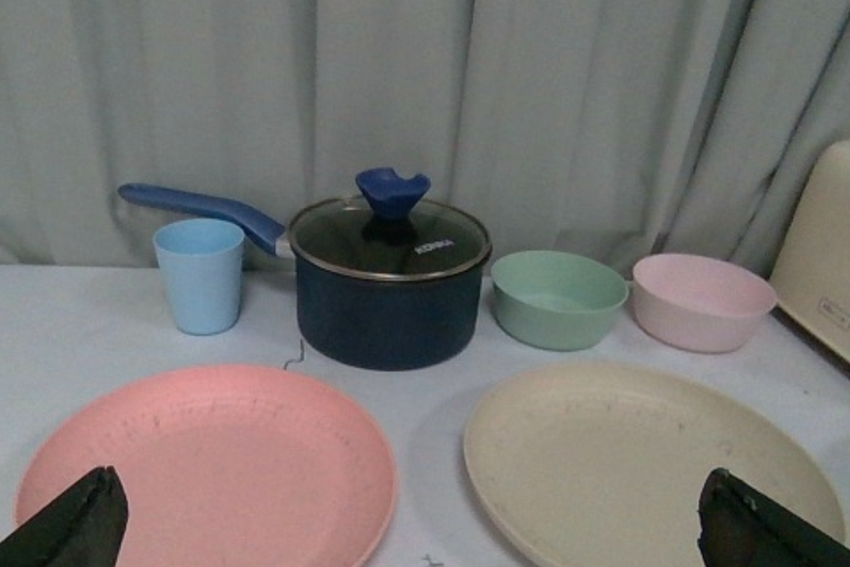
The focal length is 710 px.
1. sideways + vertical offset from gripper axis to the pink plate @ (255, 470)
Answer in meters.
left: 0.059 m / down: 0.249 m
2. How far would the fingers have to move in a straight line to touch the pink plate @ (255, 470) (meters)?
0.381 m
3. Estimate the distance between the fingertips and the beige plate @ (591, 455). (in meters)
0.427 m
